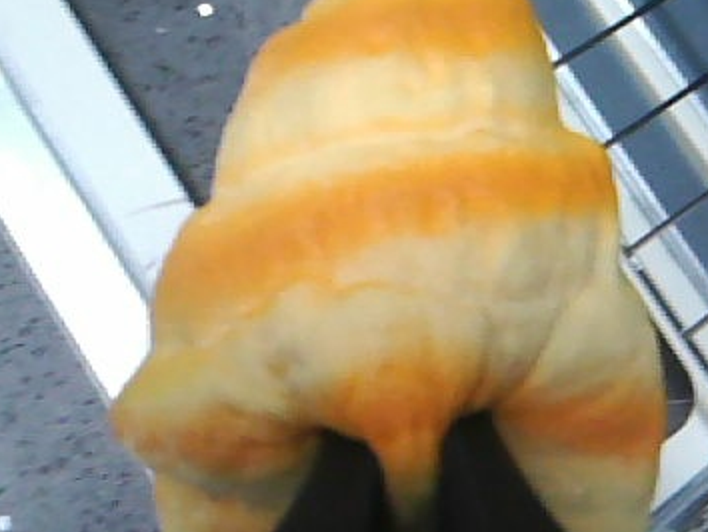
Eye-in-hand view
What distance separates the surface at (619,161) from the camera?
Looks like 26.6 centimetres.
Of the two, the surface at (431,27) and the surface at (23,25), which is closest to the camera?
Pretty sure it's the surface at (431,27).
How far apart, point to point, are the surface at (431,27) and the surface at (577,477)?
I'd say 5.7 centimetres.
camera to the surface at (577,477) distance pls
Somewhere near 11.5 centimetres.
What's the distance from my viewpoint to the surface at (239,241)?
Around 11.6 centimetres.
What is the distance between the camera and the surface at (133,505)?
Close to 26.1 centimetres.
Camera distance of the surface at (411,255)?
The camera is 10.7 centimetres from the surface at (411,255).
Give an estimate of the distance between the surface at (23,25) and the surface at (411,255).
I'd say 17.4 centimetres.
